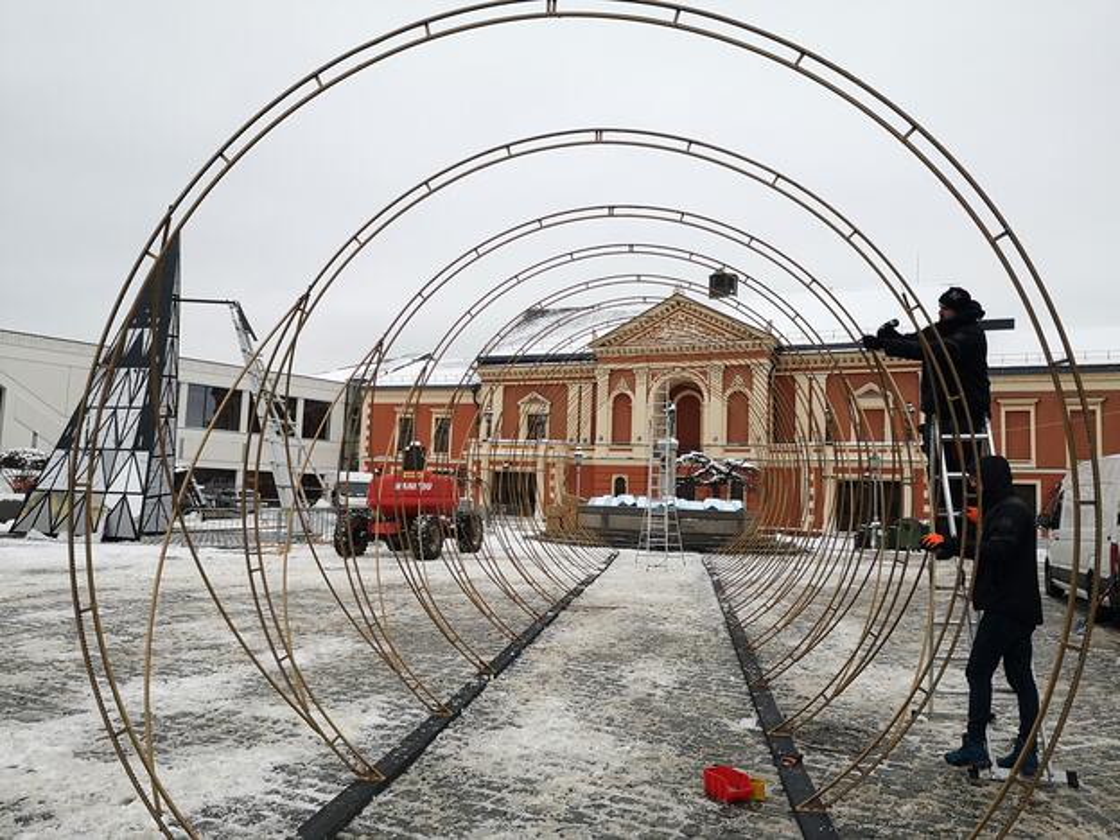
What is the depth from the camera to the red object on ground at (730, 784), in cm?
435.9
